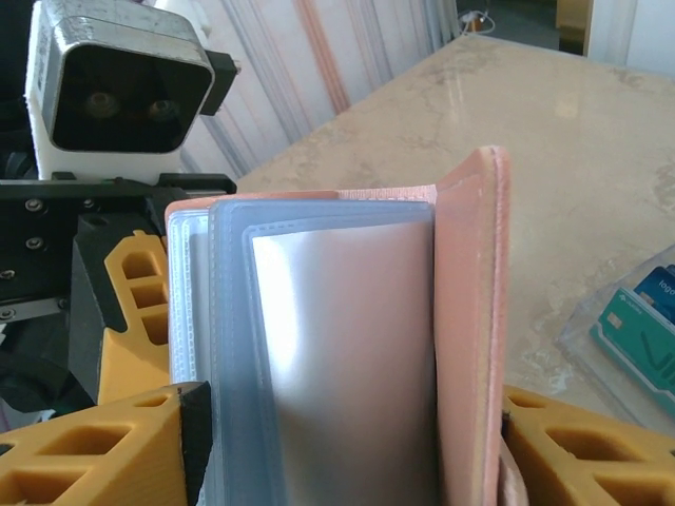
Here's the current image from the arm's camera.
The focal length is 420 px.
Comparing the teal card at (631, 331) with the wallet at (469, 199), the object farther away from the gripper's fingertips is the teal card.
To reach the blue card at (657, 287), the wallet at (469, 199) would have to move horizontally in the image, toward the right.
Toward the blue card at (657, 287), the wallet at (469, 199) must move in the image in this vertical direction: down.
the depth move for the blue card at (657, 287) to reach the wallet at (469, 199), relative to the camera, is closer
